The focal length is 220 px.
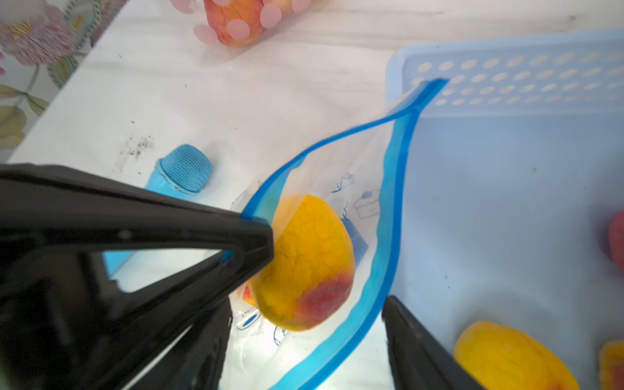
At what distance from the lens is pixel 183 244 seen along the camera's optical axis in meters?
0.064

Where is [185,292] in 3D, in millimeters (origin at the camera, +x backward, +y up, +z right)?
(-77, -35, -42)

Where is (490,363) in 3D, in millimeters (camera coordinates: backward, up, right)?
(-144, -108, 123)

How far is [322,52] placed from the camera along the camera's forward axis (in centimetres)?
25.0

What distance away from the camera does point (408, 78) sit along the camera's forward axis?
0.161m

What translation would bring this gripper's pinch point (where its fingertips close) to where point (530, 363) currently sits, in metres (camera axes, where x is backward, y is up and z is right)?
(-0.041, -0.052, 0.140)

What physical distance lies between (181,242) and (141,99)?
1.013ft

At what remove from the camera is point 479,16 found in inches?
8.96

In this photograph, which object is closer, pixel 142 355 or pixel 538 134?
pixel 142 355

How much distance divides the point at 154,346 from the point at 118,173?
281 millimetres

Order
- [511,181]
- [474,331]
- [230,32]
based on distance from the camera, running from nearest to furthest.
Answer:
[474,331] < [511,181] < [230,32]

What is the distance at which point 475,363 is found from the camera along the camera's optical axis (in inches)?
5.93

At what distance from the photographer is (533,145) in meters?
0.194

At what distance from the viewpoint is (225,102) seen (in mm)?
262

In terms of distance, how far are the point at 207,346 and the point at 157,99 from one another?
11.88 inches

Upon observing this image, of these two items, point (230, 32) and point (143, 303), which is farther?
point (230, 32)

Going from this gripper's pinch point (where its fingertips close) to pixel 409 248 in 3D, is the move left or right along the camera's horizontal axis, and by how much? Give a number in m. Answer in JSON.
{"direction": "right", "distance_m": 0.096}

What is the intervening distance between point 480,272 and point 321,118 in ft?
0.648

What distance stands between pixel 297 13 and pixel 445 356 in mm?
315

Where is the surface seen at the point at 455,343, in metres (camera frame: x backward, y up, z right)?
(-0.182, -0.122, 0.126)

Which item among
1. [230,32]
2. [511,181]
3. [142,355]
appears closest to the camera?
[142,355]

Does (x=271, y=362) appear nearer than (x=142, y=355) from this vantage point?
No

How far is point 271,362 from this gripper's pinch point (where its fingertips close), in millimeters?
155

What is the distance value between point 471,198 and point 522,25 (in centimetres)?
17.6

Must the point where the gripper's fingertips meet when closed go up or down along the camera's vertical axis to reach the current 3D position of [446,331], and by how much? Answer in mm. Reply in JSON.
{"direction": "down", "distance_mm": 63}

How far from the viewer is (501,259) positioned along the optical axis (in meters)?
0.185

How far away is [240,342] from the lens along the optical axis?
8.40 inches
